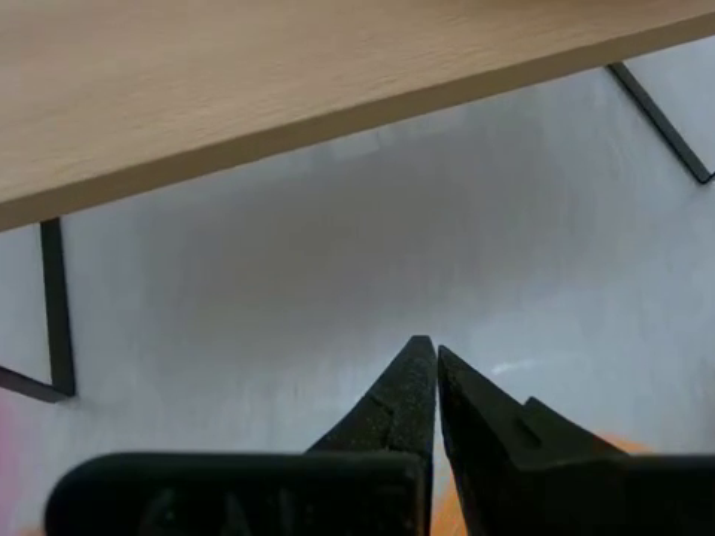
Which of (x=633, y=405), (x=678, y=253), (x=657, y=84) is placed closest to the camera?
(x=633, y=405)

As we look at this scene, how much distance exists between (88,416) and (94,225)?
0.11m

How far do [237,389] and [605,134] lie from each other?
0.28 m

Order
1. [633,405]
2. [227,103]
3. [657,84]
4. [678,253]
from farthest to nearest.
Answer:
[657,84] → [678,253] → [633,405] → [227,103]

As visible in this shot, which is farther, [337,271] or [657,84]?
[657,84]

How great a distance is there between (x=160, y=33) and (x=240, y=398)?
16.7 centimetres

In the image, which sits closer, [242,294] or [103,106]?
[103,106]

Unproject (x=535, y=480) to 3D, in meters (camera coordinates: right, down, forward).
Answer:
(0.019, 0.023, 0.050)

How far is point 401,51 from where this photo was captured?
0.15 m

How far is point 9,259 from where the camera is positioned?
0.938 feet

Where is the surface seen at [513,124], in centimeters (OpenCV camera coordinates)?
(10.4, -9.5, 31.5)

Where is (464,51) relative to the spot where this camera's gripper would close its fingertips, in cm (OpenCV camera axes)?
(1.8, -8.8, 4.3)

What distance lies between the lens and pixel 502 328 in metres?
0.26

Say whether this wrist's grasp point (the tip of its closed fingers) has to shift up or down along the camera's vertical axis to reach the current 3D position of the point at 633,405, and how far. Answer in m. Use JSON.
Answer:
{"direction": "down", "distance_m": 0.051}

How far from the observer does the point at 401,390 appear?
0.08 m

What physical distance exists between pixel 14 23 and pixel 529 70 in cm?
16.8

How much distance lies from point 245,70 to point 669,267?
0.826 ft

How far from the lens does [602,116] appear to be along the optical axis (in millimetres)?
316

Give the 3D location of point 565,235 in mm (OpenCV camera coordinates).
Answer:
(123, -19, 279)

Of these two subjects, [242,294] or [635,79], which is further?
[635,79]

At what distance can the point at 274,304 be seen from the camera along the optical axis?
0.879 feet

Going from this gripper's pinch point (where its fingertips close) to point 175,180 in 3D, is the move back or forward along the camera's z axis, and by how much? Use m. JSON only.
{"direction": "forward", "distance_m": 0.037}

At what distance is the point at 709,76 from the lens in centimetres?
32.7

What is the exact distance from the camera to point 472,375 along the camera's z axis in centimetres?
8.2

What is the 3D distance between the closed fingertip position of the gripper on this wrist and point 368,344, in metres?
0.15

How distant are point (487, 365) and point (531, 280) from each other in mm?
56

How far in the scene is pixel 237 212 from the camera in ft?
0.96
